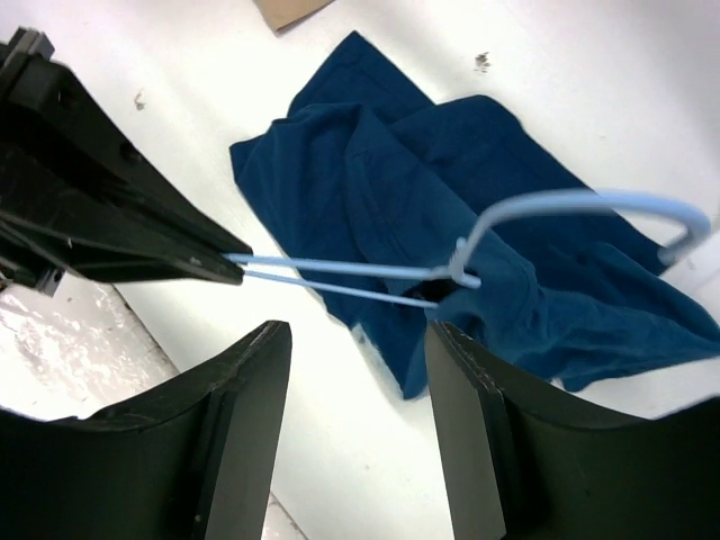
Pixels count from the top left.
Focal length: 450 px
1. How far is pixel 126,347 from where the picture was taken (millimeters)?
458
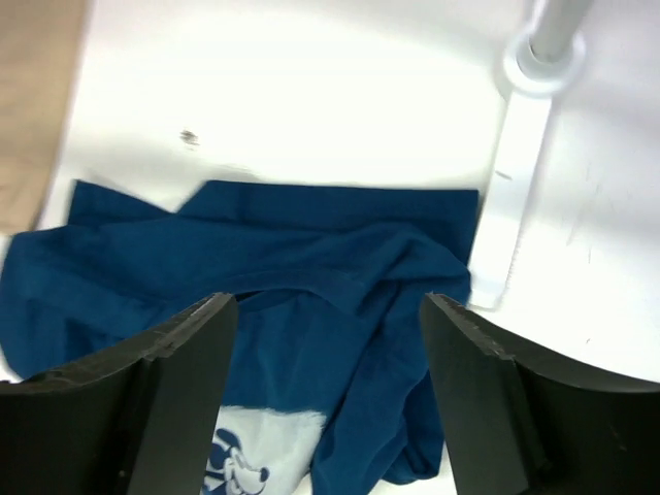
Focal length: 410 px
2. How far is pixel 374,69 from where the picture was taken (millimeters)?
344
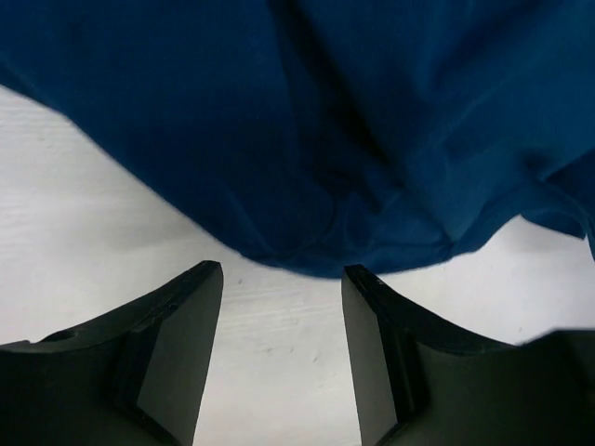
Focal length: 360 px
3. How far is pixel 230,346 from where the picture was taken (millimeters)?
209
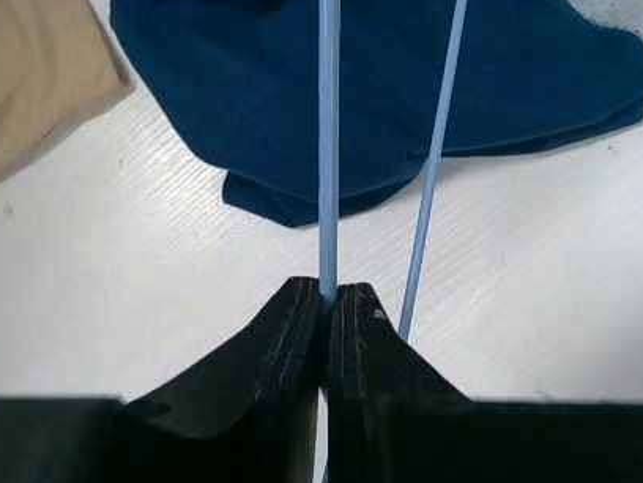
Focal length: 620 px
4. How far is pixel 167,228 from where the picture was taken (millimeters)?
336
